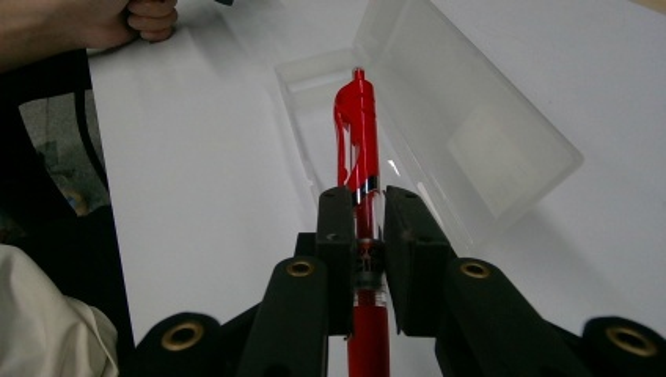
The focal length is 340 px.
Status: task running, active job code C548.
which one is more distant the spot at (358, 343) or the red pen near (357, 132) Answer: the red pen near (357, 132)
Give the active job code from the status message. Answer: C548
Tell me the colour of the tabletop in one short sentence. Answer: The tabletop is white.
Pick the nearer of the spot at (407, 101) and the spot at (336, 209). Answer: the spot at (336, 209)
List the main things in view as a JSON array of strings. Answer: ["red pen", "black gripper", "clear plastic box", "white table", "person's hand"]
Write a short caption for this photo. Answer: Gripper holding a red pen over a clear box
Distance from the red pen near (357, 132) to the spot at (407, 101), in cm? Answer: 15.5 centimetres
